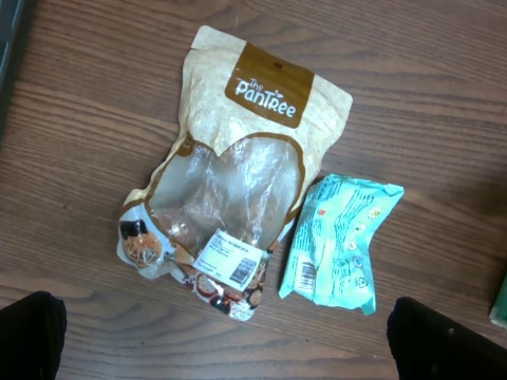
1. Which sits closer to the frame's left border: the teal packet at (x=340, y=245) or the pouch at (x=239, y=181)?
the pouch
2. If I crop a thin strip at a time from the right side, which of the teal packet at (x=340, y=245) or the pouch at (x=239, y=181) stays in the picture longer?
the pouch
3. Turn the image a quarter turn anticlockwise: which of the pouch at (x=239, y=181) or the teal packet at (x=340, y=245) is then nearer the left-hand edge?
the pouch
